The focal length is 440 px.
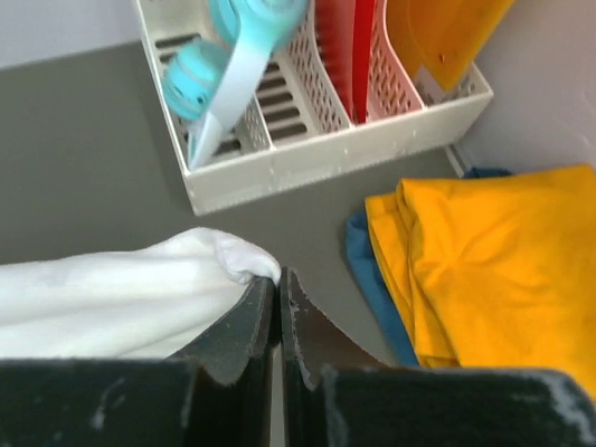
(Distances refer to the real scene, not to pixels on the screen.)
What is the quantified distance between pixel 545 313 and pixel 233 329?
364 mm

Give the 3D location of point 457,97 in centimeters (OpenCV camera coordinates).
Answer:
(17.3, -13.6, 47.4)

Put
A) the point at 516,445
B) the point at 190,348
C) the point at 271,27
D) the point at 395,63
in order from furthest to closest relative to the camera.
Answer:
the point at 395,63 > the point at 271,27 > the point at 190,348 > the point at 516,445

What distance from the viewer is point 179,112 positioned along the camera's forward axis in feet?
1.292

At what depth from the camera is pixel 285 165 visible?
432 mm

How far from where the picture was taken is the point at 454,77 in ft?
1.375

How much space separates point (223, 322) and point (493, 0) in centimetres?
36.3

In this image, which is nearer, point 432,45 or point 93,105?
point 432,45

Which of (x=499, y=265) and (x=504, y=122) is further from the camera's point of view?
(x=504, y=122)

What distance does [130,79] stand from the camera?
0.515 meters

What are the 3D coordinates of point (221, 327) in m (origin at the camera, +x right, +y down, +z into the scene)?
(-0.016, 0.022, 0.092)

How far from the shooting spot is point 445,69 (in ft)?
1.383

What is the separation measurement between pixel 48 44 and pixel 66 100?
0.234 ft

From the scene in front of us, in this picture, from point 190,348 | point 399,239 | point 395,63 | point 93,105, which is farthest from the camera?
point 93,105

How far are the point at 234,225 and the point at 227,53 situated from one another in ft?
0.557

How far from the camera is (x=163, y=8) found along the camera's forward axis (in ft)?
1.674

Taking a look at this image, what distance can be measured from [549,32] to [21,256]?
551mm

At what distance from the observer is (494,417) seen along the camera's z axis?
32 mm

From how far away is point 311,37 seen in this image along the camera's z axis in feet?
1.456

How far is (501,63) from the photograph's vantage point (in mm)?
475

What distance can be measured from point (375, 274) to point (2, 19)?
0.474 m

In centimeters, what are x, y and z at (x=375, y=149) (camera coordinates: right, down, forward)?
(8.3, -8.0, 47.1)
